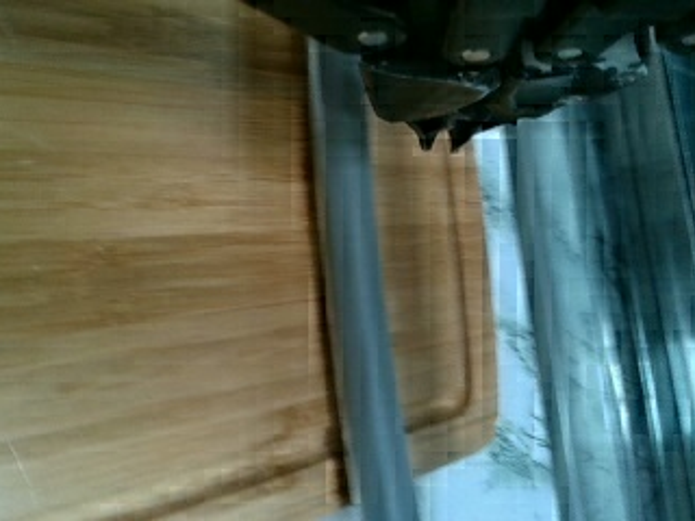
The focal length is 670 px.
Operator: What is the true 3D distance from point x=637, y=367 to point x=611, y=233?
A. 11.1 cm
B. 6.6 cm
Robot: B
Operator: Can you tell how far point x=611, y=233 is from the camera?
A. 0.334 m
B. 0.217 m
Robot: A
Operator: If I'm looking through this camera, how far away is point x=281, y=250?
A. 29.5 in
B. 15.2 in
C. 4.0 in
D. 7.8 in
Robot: D
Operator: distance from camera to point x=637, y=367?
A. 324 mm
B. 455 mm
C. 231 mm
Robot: A
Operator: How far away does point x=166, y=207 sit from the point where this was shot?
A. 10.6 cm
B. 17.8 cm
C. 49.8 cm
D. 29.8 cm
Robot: B
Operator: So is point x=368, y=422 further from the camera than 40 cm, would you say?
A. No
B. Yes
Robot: A
